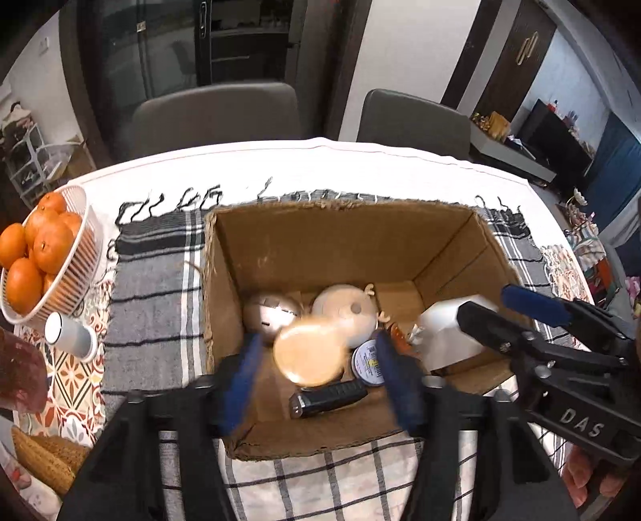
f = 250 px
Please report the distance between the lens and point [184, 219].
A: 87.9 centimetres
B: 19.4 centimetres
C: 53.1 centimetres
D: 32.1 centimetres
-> D
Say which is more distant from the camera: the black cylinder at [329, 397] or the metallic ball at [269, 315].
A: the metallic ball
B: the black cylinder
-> A
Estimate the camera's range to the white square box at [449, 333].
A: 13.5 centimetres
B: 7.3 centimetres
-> A
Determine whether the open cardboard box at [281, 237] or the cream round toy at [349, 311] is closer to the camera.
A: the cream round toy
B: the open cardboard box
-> B
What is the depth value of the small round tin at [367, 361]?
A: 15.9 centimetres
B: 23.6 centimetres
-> B
